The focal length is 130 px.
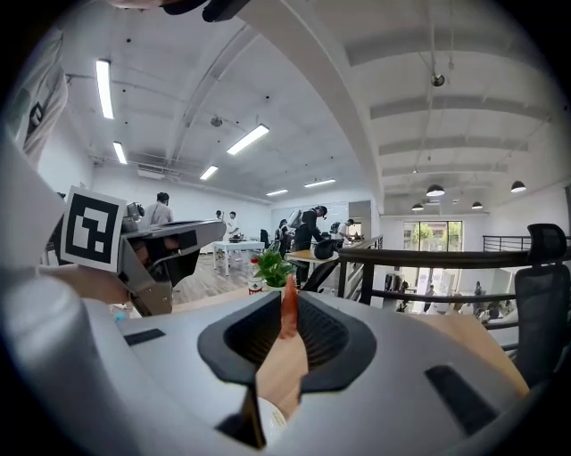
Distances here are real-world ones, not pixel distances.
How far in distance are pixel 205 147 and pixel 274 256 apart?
15.670 feet

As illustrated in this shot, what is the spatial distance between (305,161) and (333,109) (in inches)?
161.97

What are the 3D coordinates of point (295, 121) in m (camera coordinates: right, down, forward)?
(0.192, -2.570, 2.812)

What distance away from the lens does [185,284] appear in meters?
2.333

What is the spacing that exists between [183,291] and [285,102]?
14.136ft

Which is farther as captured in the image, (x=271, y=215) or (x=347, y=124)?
(x=271, y=215)

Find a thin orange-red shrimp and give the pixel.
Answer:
[288,307]

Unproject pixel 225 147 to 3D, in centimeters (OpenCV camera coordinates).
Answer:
(-201.0, -255.5, 376.2)

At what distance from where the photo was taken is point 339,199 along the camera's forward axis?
5.460 m

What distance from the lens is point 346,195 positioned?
5323mm

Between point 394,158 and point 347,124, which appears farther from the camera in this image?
point 394,158

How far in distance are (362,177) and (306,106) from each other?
12.515 feet

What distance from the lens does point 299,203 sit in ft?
20.542

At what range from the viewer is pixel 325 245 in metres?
1.015

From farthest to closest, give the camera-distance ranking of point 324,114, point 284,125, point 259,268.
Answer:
1. point 284,125
2. point 324,114
3. point 259,268

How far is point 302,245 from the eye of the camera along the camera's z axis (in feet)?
8.848

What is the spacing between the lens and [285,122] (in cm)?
284.2

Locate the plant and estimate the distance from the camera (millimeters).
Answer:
[270,267], 644 millimeters

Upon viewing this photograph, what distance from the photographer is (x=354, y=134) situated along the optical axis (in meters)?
1.203
